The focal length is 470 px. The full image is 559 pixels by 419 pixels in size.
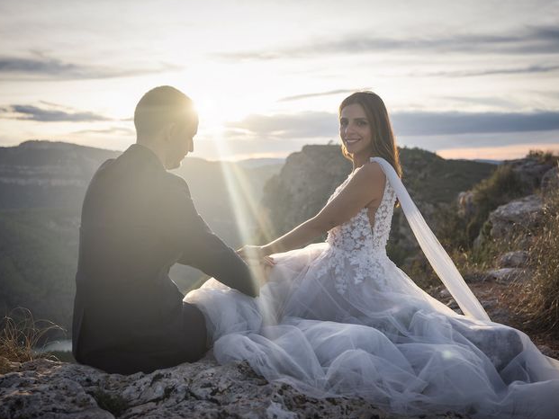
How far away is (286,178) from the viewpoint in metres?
59.0

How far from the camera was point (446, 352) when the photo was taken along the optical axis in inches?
117

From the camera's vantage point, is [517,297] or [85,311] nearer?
[85,311]

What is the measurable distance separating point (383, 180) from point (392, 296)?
40.5 inches

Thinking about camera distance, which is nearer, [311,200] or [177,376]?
[177,376]

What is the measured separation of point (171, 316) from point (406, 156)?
40.3 m

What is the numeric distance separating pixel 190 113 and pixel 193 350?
5.31 ft

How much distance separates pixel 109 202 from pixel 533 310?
511cm

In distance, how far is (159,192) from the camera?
2.87 meters

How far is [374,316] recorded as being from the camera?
3.57m

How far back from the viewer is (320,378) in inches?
113

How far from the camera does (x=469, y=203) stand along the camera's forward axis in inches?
716

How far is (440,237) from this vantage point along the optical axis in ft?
49.0

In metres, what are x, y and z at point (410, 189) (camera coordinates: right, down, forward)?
(9.27, -1.44, 33.71)

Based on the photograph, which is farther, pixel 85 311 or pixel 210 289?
pixel 210 289

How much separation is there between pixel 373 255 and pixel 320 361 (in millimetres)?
1355

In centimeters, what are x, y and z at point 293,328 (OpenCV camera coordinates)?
(10, 84, 333)

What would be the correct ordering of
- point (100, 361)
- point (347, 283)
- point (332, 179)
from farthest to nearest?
point (332, 179)
point (347, 283)
point (100, 361)

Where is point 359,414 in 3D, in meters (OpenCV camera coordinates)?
(0.45, 1.14, 2.64)

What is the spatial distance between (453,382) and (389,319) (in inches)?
28.5

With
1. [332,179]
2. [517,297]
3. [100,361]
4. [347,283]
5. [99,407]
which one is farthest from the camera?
[332,179]

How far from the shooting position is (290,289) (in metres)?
3.97

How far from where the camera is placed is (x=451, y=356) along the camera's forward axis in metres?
2.93
